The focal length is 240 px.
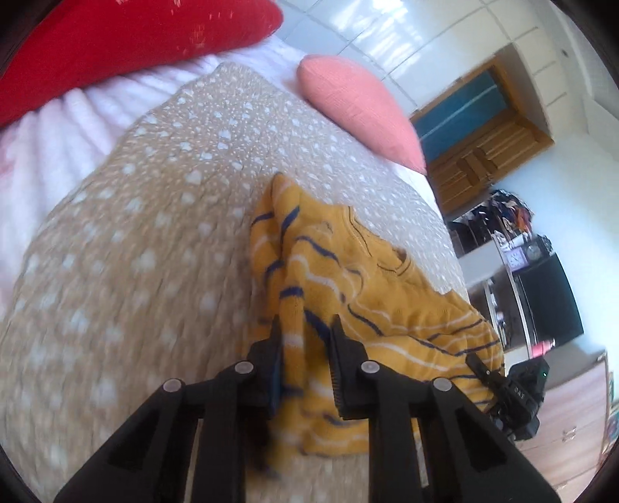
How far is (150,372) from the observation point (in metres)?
0.104

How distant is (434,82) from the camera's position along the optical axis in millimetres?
1339

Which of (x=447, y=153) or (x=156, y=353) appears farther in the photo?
(x=447, y=153)

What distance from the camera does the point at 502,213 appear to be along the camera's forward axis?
1.634m

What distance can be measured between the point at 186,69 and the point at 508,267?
6.919 ft

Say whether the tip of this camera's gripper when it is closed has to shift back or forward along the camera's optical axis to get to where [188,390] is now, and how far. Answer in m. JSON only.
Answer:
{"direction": "back", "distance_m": 0.065}

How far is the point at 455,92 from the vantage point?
1775 mm

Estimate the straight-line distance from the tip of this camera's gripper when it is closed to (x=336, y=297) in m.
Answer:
0.022

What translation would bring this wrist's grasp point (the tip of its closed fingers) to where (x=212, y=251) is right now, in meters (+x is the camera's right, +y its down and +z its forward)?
(-0.070, -0.039, 0.038)

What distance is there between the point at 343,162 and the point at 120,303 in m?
0.379

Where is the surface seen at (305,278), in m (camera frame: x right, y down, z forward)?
(-0.001, 0.012, 0.135)

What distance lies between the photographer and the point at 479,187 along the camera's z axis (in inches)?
78.40

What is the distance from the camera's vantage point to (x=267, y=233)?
0.172 metres

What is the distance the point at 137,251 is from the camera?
0.422ft

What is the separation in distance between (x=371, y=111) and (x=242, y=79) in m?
0.264

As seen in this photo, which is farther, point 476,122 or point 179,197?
point 476,122

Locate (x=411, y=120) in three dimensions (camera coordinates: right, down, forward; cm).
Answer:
(117.0, -152.6, 214.5)

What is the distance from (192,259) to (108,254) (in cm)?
6.2

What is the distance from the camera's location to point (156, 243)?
0.141 metres

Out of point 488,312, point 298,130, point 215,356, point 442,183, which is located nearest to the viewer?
point 215,356

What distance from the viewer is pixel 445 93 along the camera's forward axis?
1.734 metres

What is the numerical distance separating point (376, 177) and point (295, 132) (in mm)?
207

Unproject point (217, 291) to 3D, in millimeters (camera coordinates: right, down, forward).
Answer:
(-63, 25, 158)

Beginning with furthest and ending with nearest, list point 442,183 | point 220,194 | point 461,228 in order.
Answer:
point 442,183 → point 461,228 → point 220,194

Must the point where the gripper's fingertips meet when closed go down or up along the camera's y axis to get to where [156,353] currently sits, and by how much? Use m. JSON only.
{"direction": "down", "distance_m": 0.022}

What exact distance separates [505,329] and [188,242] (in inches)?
78.44
